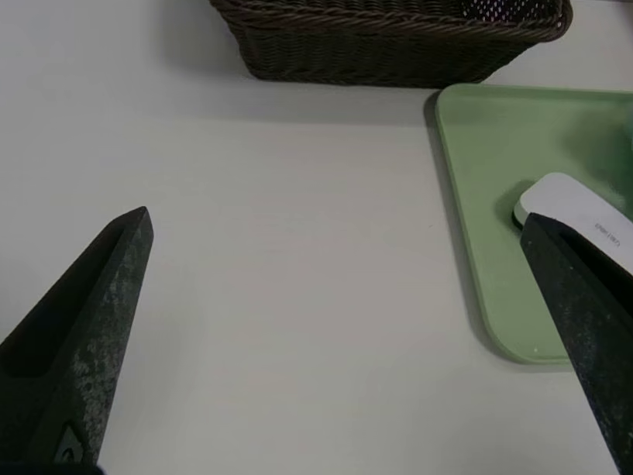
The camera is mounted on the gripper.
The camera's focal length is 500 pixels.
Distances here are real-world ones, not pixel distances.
Distance between pixel (171, 321) and pixel (173, 177) please
Round it. Reply in plain English.
Answer: roughly 0.12 m
how far between pixel (434, 290) and pixel (548, 445)
Round it. Reply in plain English.
Answer: Roughly 0.13 m.
Can you tell me whether pixel (152, 64) or pixel (548, 445) is closer to the camera? Reply in plain English.
Answer: Pixel (548, 445), I think.
Pixel (171, 321): less than 0.81 m from camera?
Answer: Yes.
Measure pixel (190, 333) to pixel (338, 445), straight line. Round it. Reply in plain English.
Answer: It's about 0.12 m.
